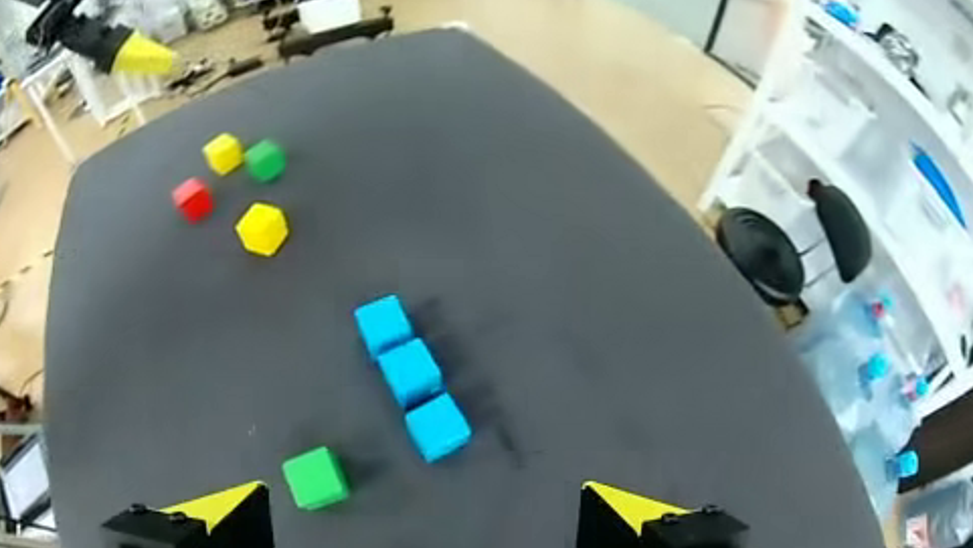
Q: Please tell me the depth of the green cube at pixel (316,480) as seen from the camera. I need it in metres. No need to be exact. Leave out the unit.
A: 0.24
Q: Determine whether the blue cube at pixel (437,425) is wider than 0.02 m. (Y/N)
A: Y.
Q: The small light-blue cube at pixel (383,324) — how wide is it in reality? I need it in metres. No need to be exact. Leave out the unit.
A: 0.03
